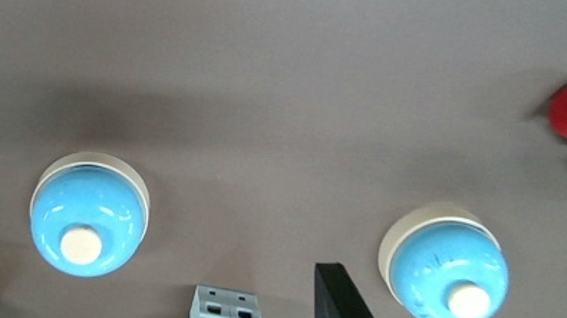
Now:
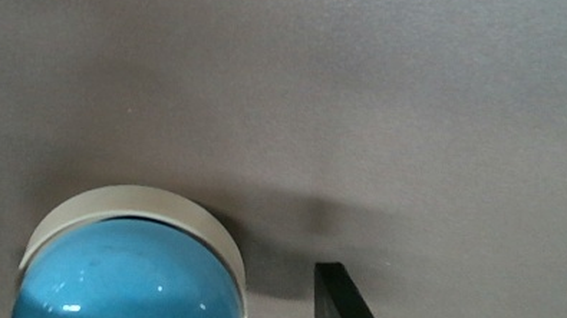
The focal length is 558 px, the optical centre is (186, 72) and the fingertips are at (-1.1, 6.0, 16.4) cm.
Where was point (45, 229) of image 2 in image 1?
[43, 179]
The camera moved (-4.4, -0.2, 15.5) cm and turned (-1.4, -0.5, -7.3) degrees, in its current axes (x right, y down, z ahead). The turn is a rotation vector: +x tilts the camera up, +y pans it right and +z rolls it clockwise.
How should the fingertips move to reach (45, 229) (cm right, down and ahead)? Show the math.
Same point in image 1: (43, 179)
Lens distortion: small
Corrected for the turn = (43, 179) rotated by (1.4, 0.5, 7.3) degrees = (37, 146)
Shift in y = 146 - 229 = -83 px
Pixels from centre = 146 - 72 = 74 px
Depth = (focal length * move down - pixels from centre * move ahead) / shift = (558 * (-0.2) - 74 * 15.5) / (-83) = (-111.6 - 1147) / (-83) = -1258.6 / (-83) = 15.2 cm
Right of the camera = (x - centre x) * depth / focal length = (45 - 186) * 15.2 / 558 = -3.8 cm
Down from the camera = (y - centre y) * depth / focal length = (229 - 72) * 15.2 / 558 = 4.3 cm
From the fingertips = (right, down, depth) - fingertips = (-3.8, 4.3, 15.2) - (-1.1, 6.0, 16.4) = (-2.7, -1.7, -1.2) cm
Would closing now pinch that exact spot? no
